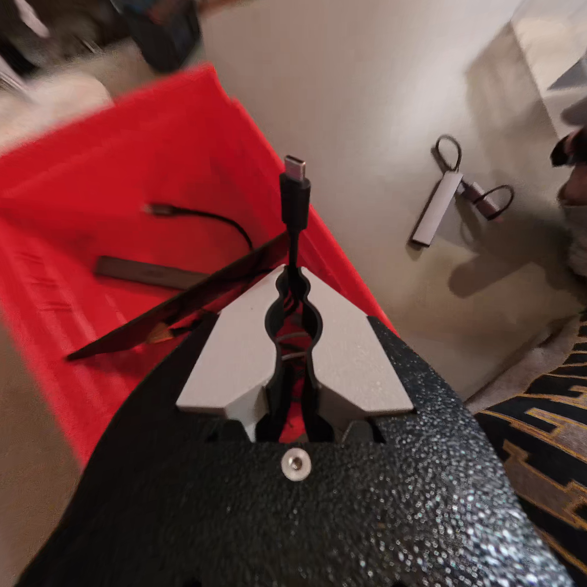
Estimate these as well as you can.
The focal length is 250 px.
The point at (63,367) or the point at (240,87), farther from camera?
The point at (240,87)
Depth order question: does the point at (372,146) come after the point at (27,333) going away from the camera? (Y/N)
Y
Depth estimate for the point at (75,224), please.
Roughly 0.242 meters
